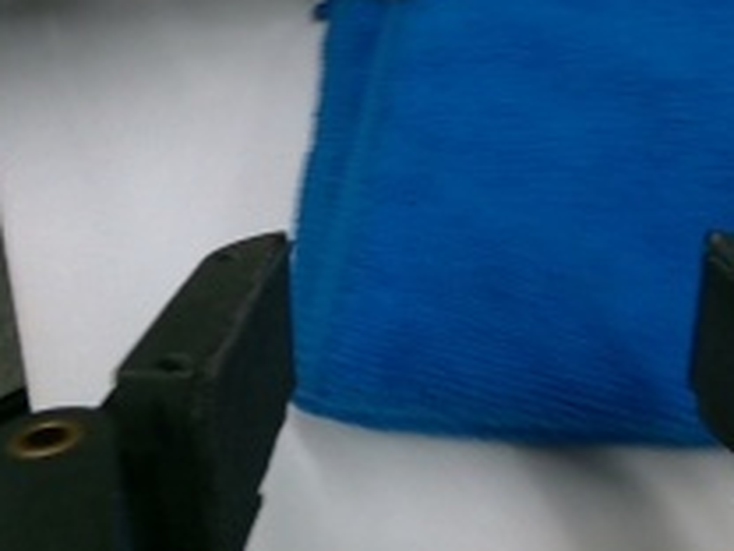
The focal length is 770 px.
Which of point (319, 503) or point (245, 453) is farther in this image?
point (319, 503)

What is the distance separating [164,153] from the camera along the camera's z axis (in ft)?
0.689

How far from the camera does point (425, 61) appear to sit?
0.196 m

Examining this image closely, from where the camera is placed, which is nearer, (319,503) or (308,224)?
(319,503)

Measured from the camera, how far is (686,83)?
0.175 m

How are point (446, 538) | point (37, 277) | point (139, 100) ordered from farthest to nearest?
1. point (139, 100)
2. point (37, 277)
3. point (446, 538)

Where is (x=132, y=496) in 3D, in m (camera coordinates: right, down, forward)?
(-0.021, 0.020, 0.072)

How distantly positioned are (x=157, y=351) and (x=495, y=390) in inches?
3.47

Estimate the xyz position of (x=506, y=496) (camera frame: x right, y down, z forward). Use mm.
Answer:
(27, 42, 146)

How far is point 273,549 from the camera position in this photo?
0.493 ft

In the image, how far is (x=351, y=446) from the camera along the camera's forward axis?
15.7 centimetres

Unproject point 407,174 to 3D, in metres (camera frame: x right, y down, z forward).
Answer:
(0.010, -0.024, 0.179)

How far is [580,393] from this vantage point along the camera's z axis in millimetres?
145

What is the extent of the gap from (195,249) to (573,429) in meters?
0.100

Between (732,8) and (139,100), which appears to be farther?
(139,100)

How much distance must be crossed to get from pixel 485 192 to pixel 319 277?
4.2 centimetres

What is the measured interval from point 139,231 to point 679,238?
130 millimetres

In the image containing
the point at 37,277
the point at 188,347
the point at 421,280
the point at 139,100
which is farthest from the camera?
the point at 139,100

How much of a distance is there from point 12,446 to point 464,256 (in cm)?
11.1

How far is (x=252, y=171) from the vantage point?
0.658 ft

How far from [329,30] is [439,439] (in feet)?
0.394

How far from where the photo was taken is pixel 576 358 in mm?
149

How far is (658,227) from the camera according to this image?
161 millimetres
